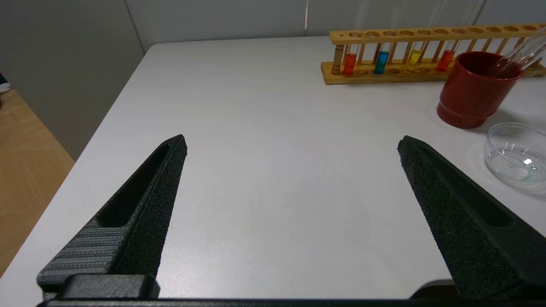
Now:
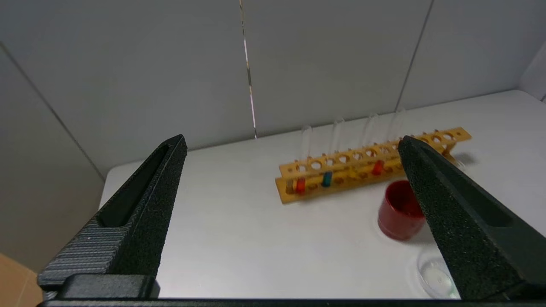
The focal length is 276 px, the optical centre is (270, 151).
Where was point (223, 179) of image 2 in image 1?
[264, 60]
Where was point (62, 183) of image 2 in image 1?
[108, 58]
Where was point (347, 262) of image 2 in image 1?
[394, 137]
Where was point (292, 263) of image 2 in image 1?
[329, 129]
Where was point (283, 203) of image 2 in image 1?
[326, 83]
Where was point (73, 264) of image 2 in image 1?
on the gripper
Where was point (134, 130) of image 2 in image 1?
[183, 2]
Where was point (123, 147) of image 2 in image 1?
[169, 24]
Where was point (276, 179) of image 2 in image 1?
[322, 63]
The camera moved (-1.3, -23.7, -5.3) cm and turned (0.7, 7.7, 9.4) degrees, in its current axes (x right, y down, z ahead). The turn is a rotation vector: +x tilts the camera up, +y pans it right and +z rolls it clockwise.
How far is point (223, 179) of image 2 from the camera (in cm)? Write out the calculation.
In image 1: (264, 60)
Lens distortion: small
Without the rotation = (264, 60) rotated by (-0.7, -7.7, -9.4) degrees = (212, 68)
Disparity in y = 68 - 179 = -111 px
Pixels from centre = 68 - 151 = -83 px
Depth = (focal length * move down - pixels from centre * move ahead) / disparity = (276 * (-23.7) - (-83) * (-5.3)) / (-111) = (-6541.2 - 439.9) / (-111) = -6981.1 / (-111) = 62.9 cm
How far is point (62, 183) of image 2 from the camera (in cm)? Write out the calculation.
In image 1: (108, 58)
Lens distortion: small
Without the rotation = (108, 58) rotated by (-0.7, -7.7, -9.4) degrees = (40, 86)
Disparity in y = 86 - 183 = -97 px
Pixels from centre = 86 - 151 = -65 px
Depth = (focal length * move down - pixels from centre * move ahead) / disparity = (276 * (-23.7) - (-65) * (-5.3)) / (-97) = (-6541.2 - 344.5) / (-97) = -6885.7 / (-97) = 71.0 cm
